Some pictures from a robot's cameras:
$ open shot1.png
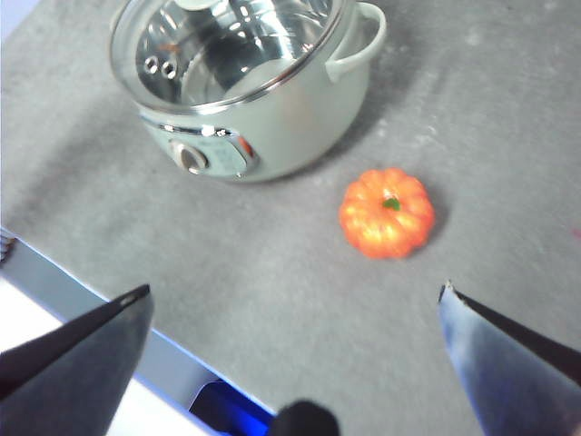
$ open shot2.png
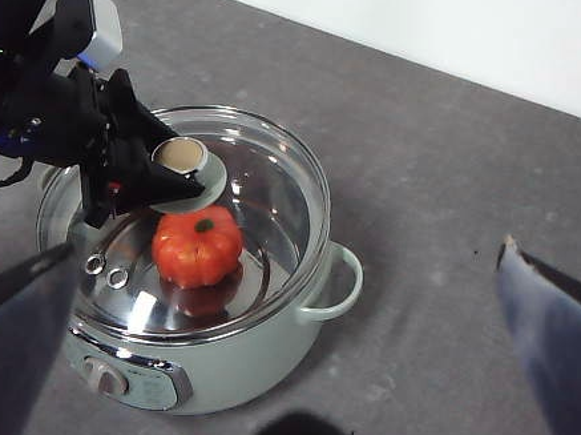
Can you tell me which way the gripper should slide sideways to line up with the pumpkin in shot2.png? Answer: Left
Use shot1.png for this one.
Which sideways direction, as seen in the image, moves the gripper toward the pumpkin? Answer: Right
